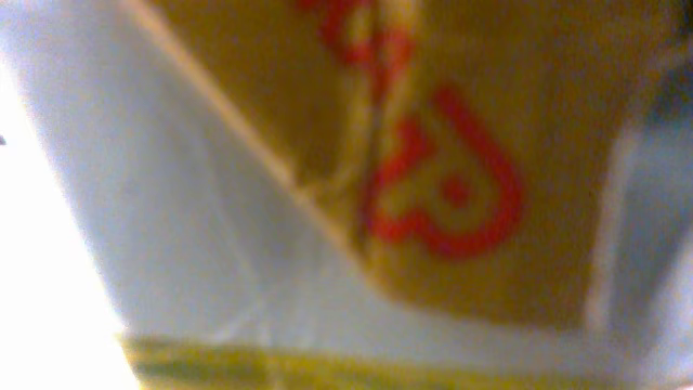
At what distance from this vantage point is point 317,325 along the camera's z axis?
0.106m
